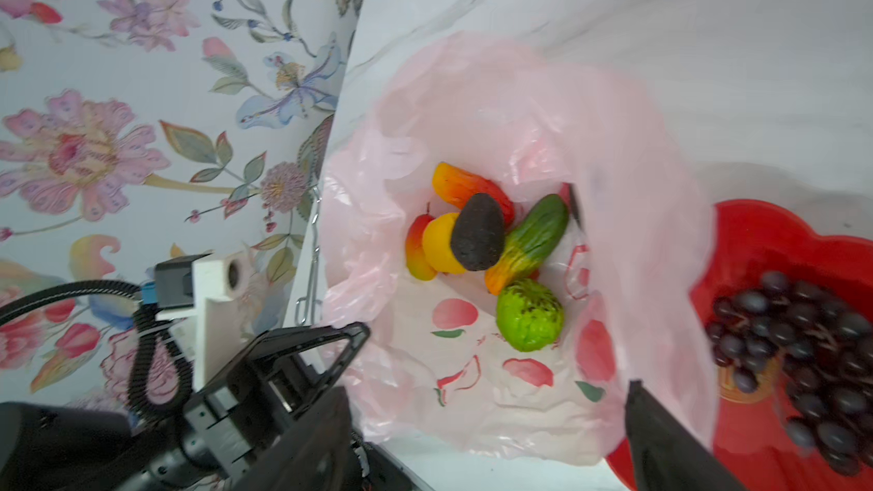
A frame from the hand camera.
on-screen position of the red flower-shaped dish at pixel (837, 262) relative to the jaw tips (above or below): above
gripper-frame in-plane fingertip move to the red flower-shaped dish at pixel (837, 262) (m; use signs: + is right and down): 0.26, 0.06
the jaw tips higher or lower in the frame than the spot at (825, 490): higher
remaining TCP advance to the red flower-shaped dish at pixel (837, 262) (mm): 155
